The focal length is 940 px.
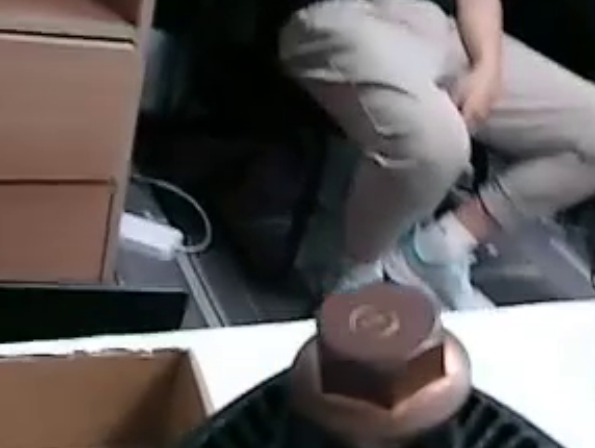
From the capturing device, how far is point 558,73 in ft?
5.776

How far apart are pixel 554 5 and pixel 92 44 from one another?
124.4 centimetres

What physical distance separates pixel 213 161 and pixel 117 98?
3.038 feet

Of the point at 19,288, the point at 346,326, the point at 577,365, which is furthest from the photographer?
the point at 19,288

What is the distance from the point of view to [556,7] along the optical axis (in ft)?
6.734

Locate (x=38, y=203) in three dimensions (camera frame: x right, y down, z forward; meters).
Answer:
(-0.322, -0.026, 1.242)

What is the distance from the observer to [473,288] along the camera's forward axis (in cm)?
201.9

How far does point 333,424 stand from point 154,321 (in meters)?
1.040

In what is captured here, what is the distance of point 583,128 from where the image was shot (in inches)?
68.59

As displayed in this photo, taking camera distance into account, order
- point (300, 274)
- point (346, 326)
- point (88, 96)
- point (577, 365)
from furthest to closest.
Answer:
point (300, 274) > point (88, 96) > point (577, 365) > point (346, 326)

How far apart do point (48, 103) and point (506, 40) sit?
982 mm

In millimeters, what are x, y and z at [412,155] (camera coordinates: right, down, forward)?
(179, -107, 1453)

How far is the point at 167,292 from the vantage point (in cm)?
112.6

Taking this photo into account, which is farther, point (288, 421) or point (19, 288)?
point (19, 288)

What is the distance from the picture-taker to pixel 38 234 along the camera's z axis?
1266 millimetres

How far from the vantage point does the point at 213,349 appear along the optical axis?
493 millimetres

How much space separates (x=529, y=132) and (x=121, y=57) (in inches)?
34.54

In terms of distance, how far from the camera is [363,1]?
1660 millimetres

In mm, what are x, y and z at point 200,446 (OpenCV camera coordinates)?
(-11, 26, 112)

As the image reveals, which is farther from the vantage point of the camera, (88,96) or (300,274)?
(300,274)

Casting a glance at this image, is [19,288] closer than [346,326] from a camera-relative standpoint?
No

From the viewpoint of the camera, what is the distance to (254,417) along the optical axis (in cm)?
11.8
